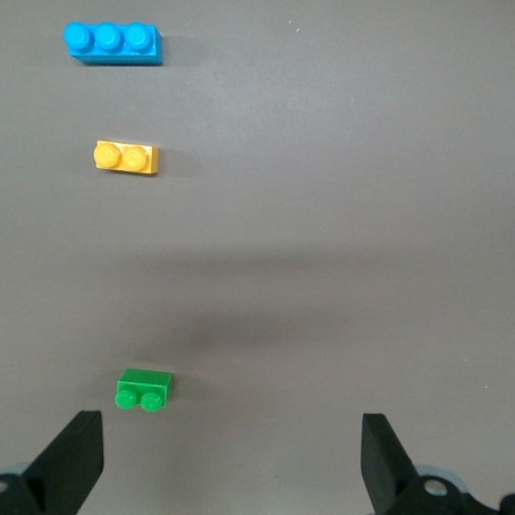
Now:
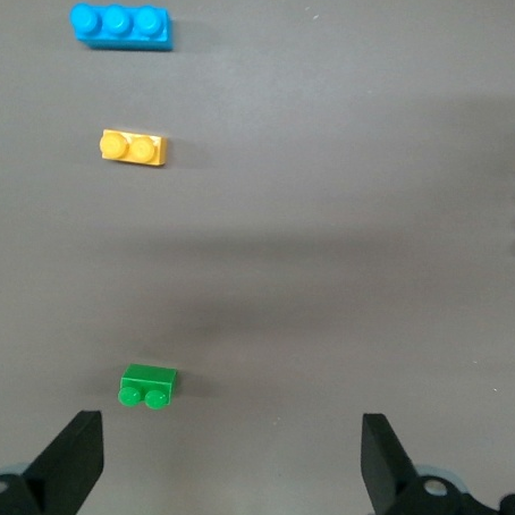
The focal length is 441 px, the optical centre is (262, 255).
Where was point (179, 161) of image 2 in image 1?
[171, 170]
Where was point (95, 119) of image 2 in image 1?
[89, 131]
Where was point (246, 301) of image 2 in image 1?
[239, 304]
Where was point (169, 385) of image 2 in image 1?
[165, 388]
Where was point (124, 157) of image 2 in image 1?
[117, 166]
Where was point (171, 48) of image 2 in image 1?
[161, 62]
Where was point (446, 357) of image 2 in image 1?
[436, 357]
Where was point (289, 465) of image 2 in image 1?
[285, 467]
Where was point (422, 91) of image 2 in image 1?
[403, 97]
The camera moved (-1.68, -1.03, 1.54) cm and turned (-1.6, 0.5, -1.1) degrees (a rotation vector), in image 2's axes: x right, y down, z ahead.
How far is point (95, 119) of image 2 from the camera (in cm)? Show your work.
Same point in image 1: (89, 131)
Lens distortion: small
Corrected for the turn = (89, 131) rotated by (1.6, -0.5, 1.1) degrees = (86, 114)
Disparity in x = 86 - 95 = -9 px, too small to triangulate
Estimated depth: about 50.4 cm
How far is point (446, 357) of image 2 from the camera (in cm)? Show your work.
Same point in image 1: (436, 357)
Lens distortion: small
Corrected for the turn = (436, 357) rotated by (1.6, -0.5, 1.1) degrees = (429, 347)
Disparity in x = 429 - 446 = -17 px
Pixels from centre = 429 - 262 = 167 px
Depth = (focal length * move right - pixels from centre * move ahead) / disparity = (441 * (-1.68) - 167 * 1.54) / (-17) = (-740.88 - 257.18) / (-17) = -998.06 / (-17) = 58.7 cm
